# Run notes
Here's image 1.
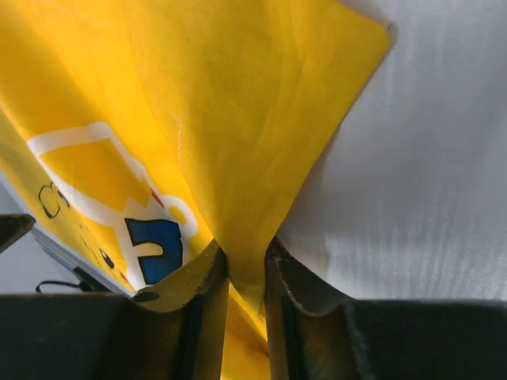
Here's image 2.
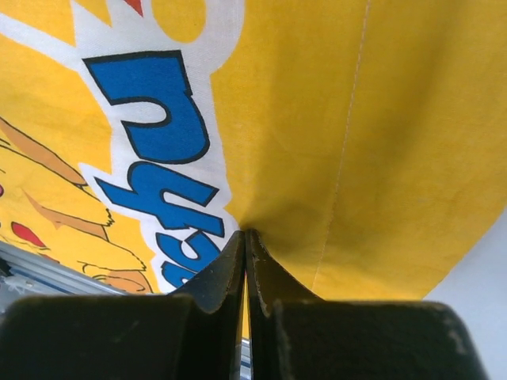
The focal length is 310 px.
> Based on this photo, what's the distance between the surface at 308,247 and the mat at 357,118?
2.7 in.
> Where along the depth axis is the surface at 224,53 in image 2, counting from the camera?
3.4 in.
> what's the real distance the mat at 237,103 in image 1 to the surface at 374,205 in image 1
2.3 in.
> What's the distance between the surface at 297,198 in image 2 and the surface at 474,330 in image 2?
4.2 in.
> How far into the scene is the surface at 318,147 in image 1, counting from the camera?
4.0 in.
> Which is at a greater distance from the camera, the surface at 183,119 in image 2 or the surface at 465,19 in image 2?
The surface at 183,119 in image 2.
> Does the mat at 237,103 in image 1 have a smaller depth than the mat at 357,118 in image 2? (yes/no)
No.
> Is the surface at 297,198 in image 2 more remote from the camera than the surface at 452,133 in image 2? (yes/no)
Yes.
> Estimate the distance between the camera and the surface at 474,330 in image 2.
5.5 in.
